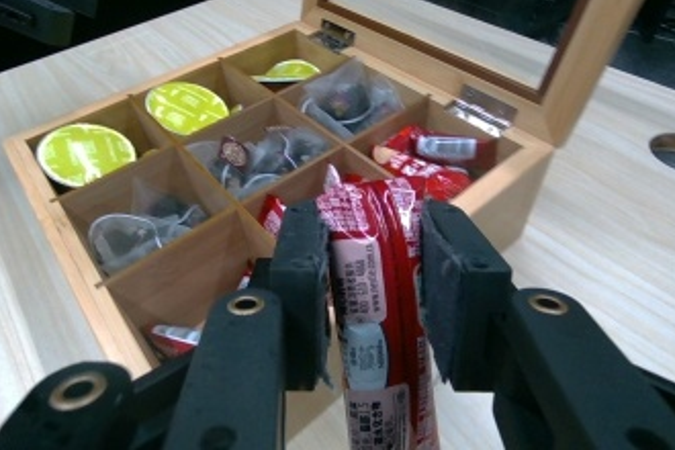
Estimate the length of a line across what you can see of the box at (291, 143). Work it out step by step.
Physical size ≈ 29.4 cm
Edge pixels: (45, 231), (627, 25)
Size in pixels = √((627 − 45)² + (231 − 25)²) = 617 px
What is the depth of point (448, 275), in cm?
7.6
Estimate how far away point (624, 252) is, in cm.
27.7
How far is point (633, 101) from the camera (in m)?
0.389
